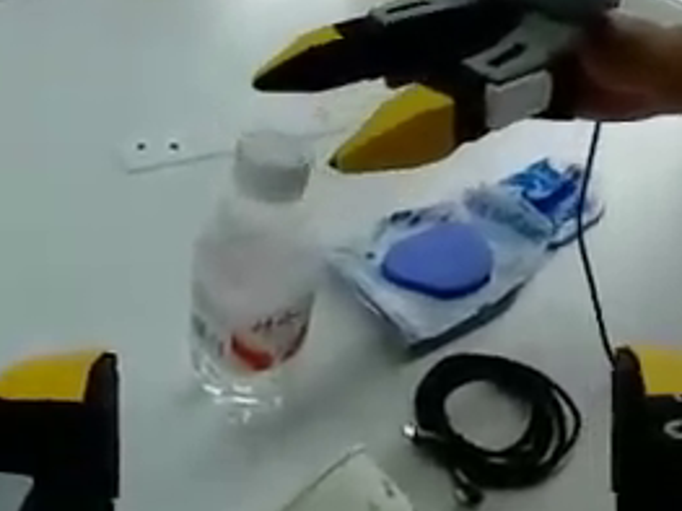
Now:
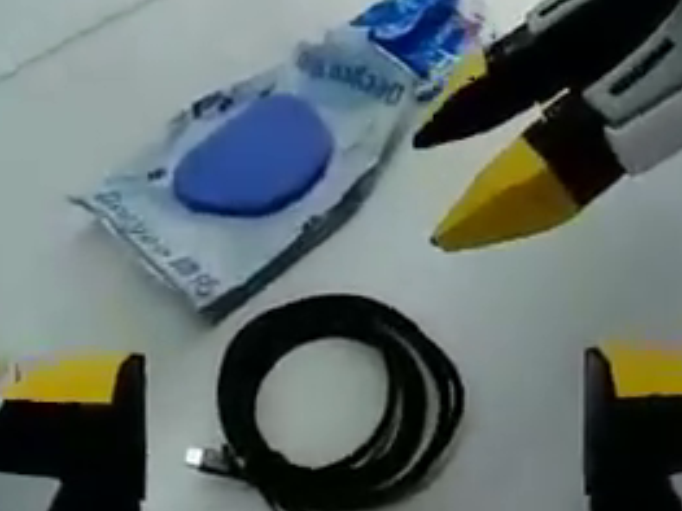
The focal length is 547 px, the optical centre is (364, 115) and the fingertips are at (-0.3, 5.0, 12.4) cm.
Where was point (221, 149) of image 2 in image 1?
[415, 249]
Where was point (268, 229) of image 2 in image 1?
[450, 306]
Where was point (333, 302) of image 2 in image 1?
[496, 359]
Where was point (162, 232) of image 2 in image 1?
[377, 293]
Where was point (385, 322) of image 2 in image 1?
[531, 377]
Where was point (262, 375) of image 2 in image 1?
[449, 391]
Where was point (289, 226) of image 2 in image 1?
[465, 307]
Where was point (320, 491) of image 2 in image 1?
[483, 470]
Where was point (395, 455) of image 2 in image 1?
[535, 452]
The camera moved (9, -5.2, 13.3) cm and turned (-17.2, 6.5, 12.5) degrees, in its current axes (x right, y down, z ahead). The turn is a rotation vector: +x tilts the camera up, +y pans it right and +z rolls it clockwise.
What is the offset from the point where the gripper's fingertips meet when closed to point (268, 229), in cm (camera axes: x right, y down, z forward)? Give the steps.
In image 1: (450, 306)
Lens distortion: too large to triangulate
Depth by eye ≈ 29.0 cm
Right of the camera ≈ -5.2 cm
Down from the camera ≈ 6.2 cm
Offset = (right, down, depth) − fingertips = (-5.2, 6.2, 29.0) − (-0.3, 5.0, 12.4) = (-4.9, 1.2, 16.6) cm
Between the fingers? no
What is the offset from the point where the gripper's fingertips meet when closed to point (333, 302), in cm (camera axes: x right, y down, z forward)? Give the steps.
In image 1: (496, 359)
Lens distortion: too large to triangulate
Depth by eye ≈ 26.0 cm
Right of the camera ≈ -1.6 cm
Down from the camera ≈ 9.3 cm
Offset = (right, down, depth) − fingertips = (-1.6, 9.3, 26.0) − (-0.3, 5.0, 12.4) = (-1.3, 4.3, 13.6) cm
Between the fingers? no
